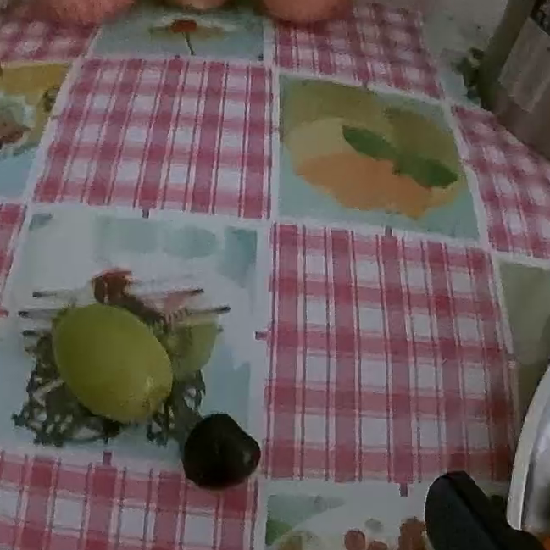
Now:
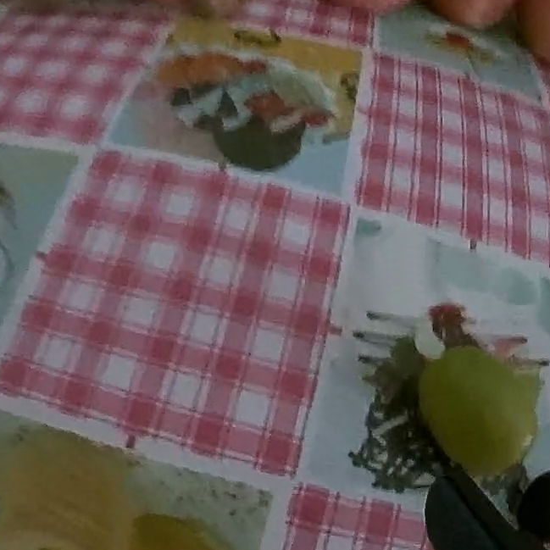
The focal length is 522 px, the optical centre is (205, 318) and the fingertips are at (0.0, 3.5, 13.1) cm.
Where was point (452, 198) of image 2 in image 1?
[128, 174]
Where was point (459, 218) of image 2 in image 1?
[133, 190]
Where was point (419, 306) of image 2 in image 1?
[82, 278]
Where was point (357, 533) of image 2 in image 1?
[22, 486]
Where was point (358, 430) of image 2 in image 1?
[20, 395]
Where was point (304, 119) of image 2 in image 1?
[2, 138]
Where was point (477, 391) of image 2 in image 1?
[71, 344]
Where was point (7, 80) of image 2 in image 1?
out of view
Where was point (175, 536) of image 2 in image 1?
out of view
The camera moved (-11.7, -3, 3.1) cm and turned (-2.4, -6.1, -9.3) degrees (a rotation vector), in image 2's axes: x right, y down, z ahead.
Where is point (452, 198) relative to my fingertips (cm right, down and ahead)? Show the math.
Match in image 1: (128, 174)
Lens distortion: too large to triangulate
Estimated depth ~ 22.6 cm
Right of the camera ~ 11.9 cm
Down from the camera ~ -5.7 cm
Offset = (right, down, depth) - fingertips = (11.9, -5.7, 22.6) - (0.0, 3.5, 13.1) = (11.9, -9.2, 9.5) cm
Would the fingertips close on that exact spot? no
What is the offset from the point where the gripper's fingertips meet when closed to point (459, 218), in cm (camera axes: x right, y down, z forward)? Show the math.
Match in image 1: (133, 190)
Lens distortion: too large to triangulate
Estimated depth ~ 22.2 cm
Right of the camera ~ 12.0 cm
Down from the camera ~ -4.7 cm
Offset = (right, down, depth) - fingertips = (12.0, -4.7, 22.2) - (0.0, 3.5, 13.1) = (12.0, -8.2, 9.1) cm
Would the fingertips close on that exact spot? no
